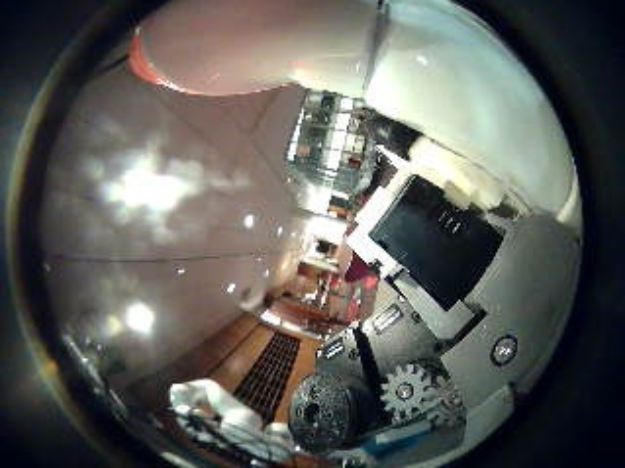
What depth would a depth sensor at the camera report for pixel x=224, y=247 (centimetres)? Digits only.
278
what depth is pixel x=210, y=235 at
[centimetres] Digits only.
239
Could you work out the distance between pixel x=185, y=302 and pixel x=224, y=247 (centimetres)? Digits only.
135
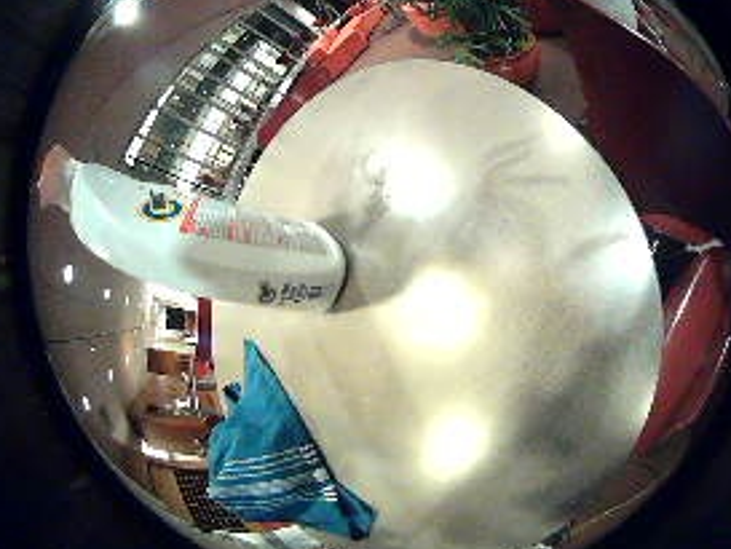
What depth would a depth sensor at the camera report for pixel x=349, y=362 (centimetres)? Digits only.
15
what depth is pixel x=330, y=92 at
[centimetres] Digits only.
28
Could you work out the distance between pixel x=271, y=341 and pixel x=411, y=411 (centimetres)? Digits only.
20
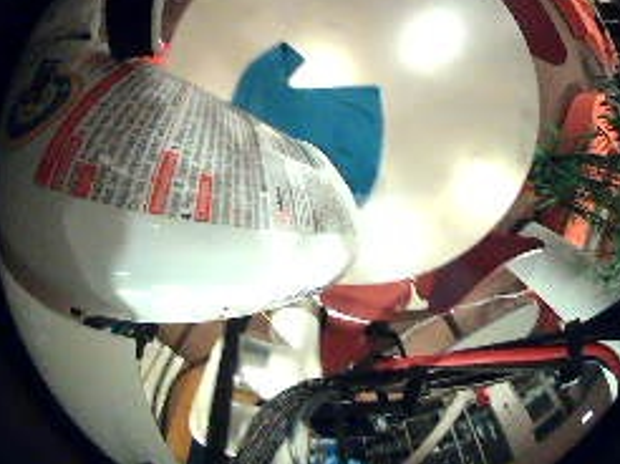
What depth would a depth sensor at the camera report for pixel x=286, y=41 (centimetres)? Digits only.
24
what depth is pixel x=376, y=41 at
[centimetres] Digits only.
22
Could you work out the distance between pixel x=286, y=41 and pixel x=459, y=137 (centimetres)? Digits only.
40
